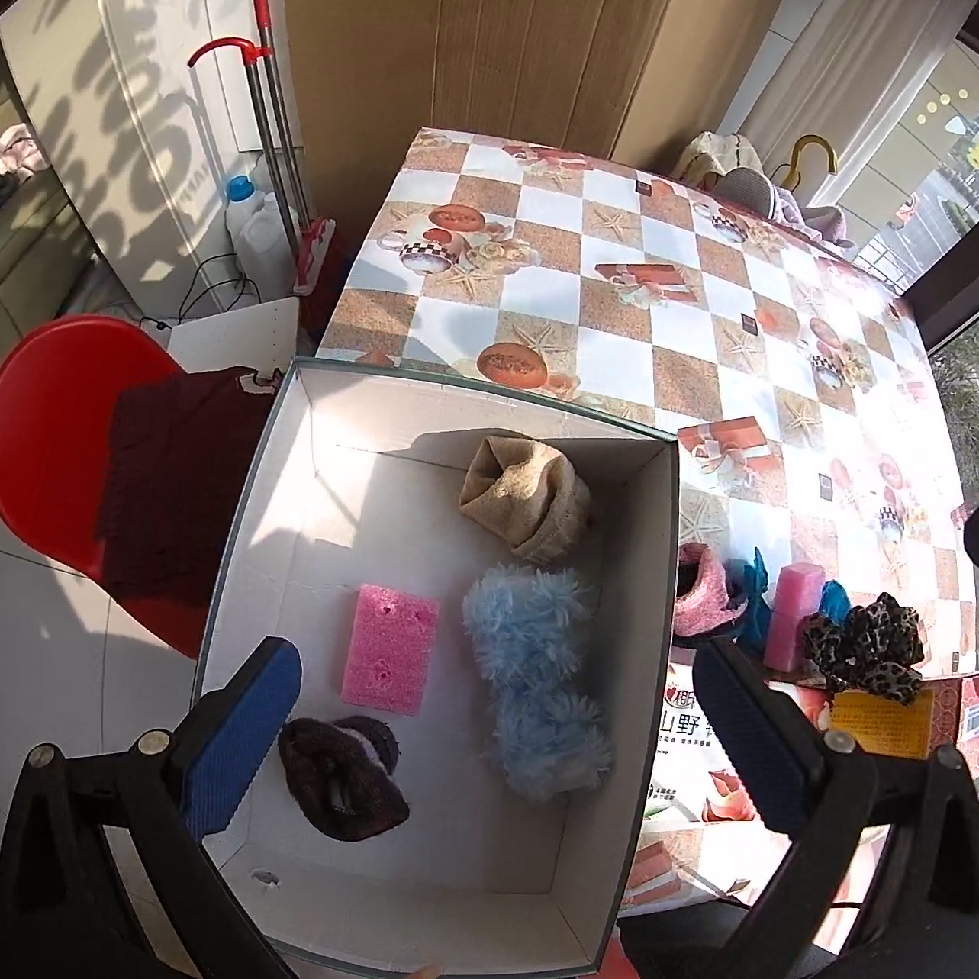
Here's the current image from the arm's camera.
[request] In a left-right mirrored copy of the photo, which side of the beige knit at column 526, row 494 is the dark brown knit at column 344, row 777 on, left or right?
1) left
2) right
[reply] 2
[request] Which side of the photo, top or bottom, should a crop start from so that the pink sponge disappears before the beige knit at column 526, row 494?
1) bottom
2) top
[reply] 1
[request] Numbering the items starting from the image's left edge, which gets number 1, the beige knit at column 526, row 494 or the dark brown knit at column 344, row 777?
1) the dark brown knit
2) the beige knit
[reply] 1
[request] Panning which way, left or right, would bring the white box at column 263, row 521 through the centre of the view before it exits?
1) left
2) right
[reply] 1
